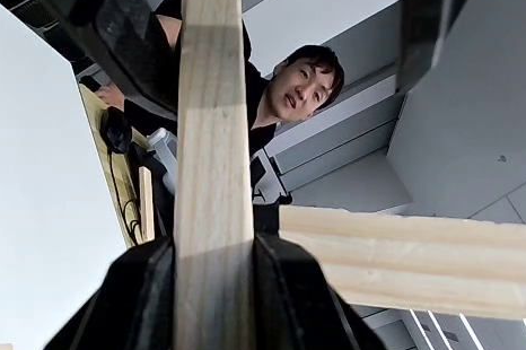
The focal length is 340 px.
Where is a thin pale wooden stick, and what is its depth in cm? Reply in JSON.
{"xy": [487, 269], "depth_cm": 11.5}
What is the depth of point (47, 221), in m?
0.360
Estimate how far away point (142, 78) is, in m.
0.106
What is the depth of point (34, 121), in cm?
41.6
